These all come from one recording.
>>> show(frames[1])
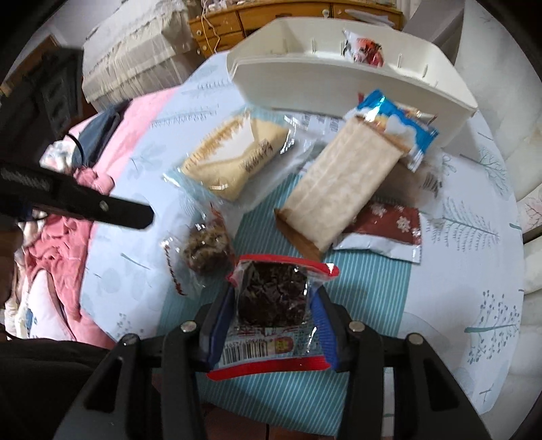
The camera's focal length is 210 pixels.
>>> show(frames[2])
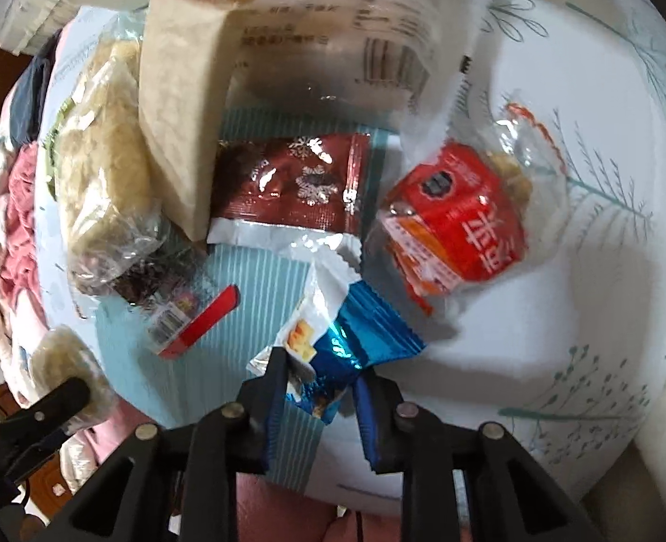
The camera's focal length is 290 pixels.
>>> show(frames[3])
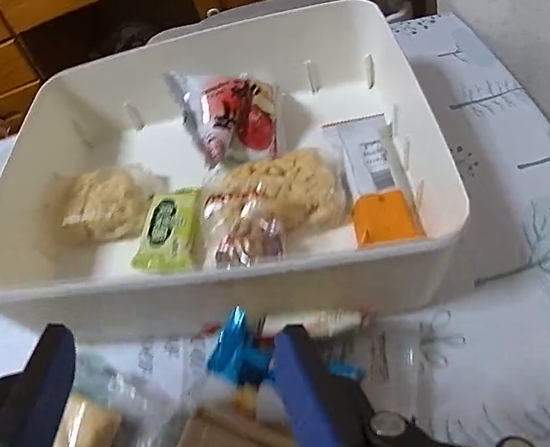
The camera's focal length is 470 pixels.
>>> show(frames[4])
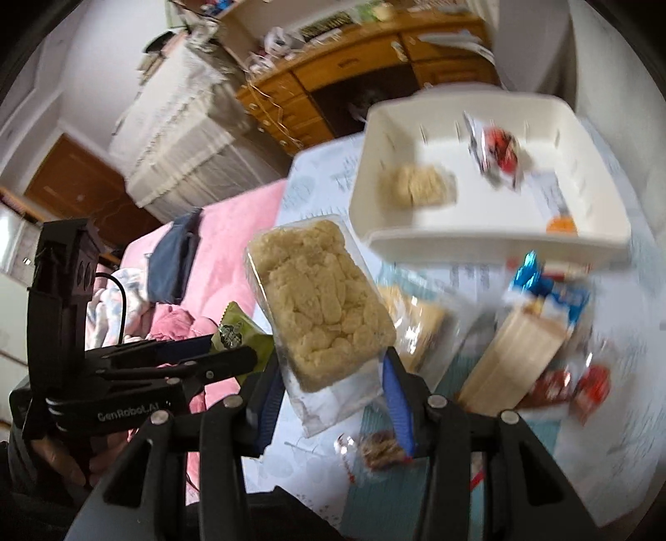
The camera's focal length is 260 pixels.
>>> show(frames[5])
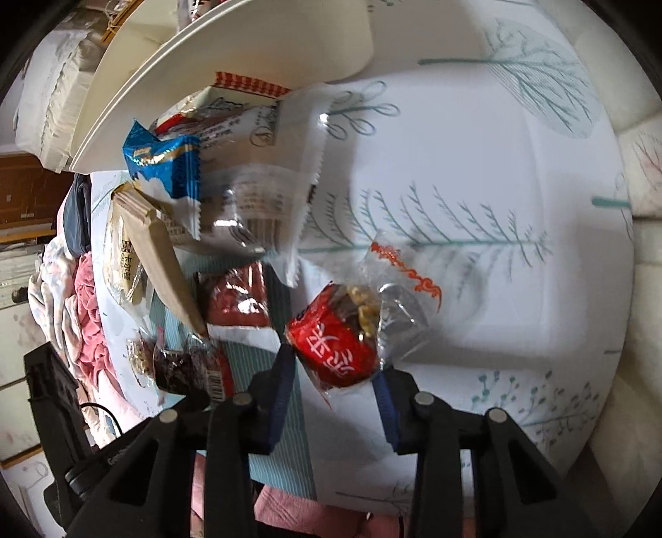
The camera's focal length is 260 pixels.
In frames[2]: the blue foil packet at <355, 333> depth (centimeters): 9.8
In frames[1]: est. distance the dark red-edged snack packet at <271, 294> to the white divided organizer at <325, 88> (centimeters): 21.9
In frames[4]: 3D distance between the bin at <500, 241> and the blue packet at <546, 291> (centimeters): 6.2
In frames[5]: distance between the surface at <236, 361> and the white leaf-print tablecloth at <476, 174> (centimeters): 19.5
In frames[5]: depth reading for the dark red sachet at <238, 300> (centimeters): 14.0
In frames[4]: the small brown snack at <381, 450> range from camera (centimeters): 21.3
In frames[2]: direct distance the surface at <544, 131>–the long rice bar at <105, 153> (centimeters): 18.7
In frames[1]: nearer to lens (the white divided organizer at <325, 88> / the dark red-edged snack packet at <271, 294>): dark red-edged snack packet
